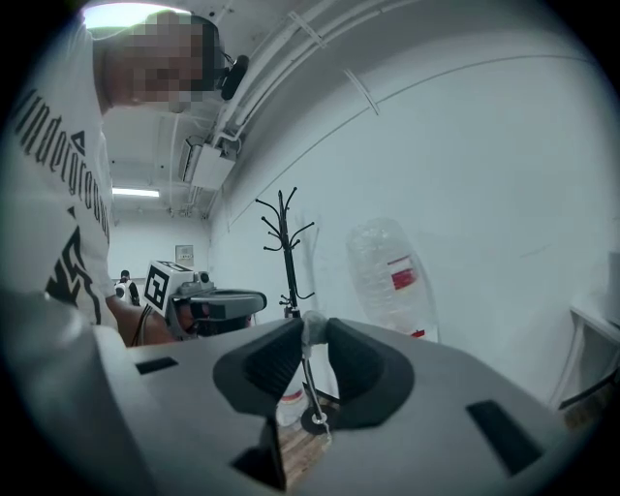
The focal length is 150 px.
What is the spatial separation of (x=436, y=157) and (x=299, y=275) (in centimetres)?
117.1

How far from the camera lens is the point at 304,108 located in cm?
115.4

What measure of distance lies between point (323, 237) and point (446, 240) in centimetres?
71.7

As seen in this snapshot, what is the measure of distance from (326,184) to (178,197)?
3700 mm

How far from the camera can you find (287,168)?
1.300 meters

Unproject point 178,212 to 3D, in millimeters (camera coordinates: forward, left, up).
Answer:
(3035, 3533, 847)

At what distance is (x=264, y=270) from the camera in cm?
151.3

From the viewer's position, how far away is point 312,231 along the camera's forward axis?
107.2 cm

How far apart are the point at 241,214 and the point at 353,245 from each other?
1.927 meters

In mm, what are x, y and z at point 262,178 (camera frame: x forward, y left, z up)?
(1623, 603, 793)

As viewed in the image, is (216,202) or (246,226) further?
(216,202)

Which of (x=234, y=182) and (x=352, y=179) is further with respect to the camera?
(x=234, y=182)

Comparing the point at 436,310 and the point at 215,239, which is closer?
the point at 436,310

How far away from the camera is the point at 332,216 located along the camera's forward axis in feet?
3.133

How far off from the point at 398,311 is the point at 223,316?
21.11 inches

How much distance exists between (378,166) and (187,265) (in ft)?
14.196

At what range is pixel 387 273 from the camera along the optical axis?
0.475m

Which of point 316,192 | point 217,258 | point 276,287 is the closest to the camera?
point 316,192

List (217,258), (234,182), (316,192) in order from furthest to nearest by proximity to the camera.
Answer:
(217,258), (234,182), (316,192)

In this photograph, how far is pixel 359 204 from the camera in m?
0.828

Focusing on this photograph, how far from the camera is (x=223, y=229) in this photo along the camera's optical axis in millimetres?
2656

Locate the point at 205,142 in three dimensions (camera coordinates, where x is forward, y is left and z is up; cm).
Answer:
(155.2, 150.8, 144.4)

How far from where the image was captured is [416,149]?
598mm
